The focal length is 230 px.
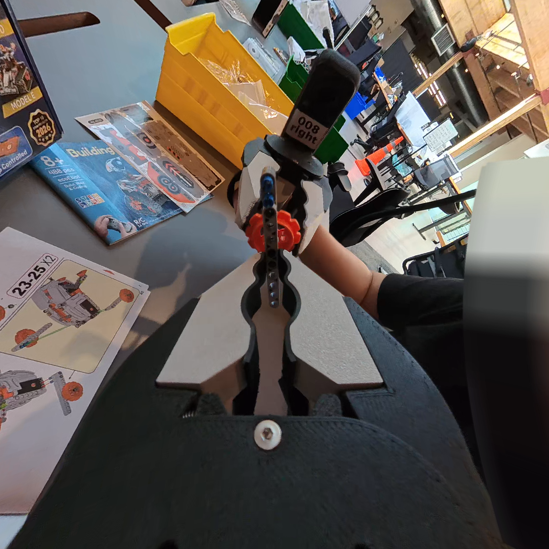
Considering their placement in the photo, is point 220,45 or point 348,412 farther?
point 220,45

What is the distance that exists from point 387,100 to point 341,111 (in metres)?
5.707

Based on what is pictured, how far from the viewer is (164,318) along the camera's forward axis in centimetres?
26.2

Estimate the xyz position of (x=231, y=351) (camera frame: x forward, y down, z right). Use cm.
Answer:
(7.3, 2.4, -1.4)

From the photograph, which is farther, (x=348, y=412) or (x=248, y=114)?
(x=248, y=114)

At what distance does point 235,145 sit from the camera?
42.7cm

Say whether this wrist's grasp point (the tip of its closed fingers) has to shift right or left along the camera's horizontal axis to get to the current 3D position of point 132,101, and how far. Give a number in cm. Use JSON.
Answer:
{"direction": "left", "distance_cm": 21.9}

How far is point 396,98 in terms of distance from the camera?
4679 mm

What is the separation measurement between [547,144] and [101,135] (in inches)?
305.11

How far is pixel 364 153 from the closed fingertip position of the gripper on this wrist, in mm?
5367

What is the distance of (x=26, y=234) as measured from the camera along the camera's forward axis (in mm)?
212

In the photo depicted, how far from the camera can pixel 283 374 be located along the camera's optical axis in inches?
13.17

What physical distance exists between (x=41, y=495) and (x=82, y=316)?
128 millimetres

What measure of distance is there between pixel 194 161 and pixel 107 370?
0.334m

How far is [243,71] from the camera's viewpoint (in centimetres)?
48.0

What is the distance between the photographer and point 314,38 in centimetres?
122.3

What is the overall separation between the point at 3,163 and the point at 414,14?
749.1 cm

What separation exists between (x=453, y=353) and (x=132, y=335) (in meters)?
0.398

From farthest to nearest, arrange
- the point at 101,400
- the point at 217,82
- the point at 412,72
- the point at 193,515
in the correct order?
the point at 412,72
the point at 217,82
the point at 101,400
the point at 193,515

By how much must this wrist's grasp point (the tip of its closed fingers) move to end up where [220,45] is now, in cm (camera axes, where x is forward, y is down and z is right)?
(30.9, -44.5, -10.7)

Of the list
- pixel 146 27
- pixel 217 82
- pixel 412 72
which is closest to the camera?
pixel 217 82

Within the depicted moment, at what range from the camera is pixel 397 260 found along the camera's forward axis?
10.577 ft

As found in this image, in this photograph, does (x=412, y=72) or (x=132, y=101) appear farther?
(x=412, y=72)

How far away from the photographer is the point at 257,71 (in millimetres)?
485

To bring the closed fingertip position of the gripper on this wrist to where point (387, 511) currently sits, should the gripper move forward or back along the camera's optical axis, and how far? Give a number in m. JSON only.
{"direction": "back", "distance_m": 0.113}

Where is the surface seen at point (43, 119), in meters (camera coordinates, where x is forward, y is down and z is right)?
(0.218, -0.146, -0.218)

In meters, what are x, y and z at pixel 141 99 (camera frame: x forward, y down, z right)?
(0.371, -0.282, -0.214)
